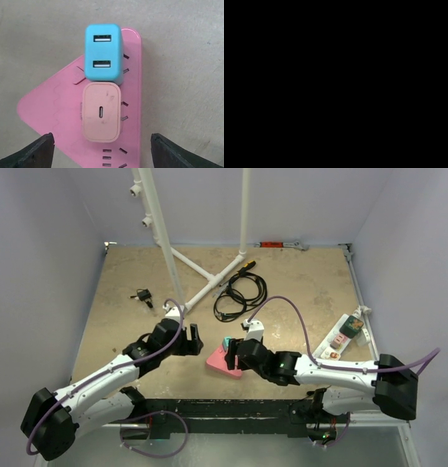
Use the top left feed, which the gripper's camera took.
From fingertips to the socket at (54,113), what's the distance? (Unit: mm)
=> 71
